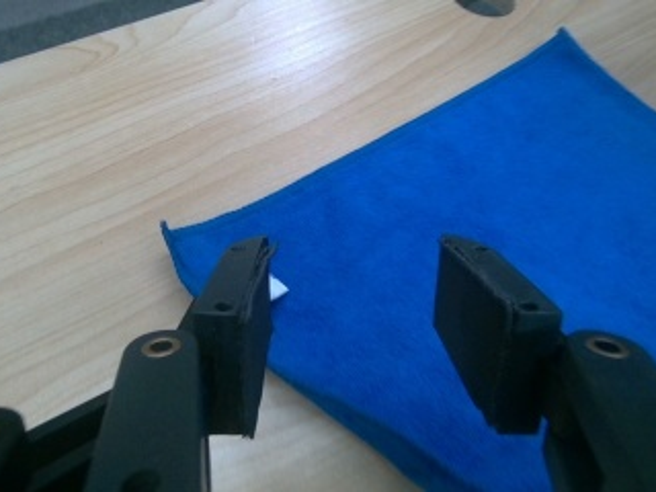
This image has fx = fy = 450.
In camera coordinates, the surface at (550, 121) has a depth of 27.4 cm.
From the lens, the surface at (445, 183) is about 24.0 cm away.
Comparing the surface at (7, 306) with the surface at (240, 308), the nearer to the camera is the surface at (240, 308).
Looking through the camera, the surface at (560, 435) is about 6.9 cm away.
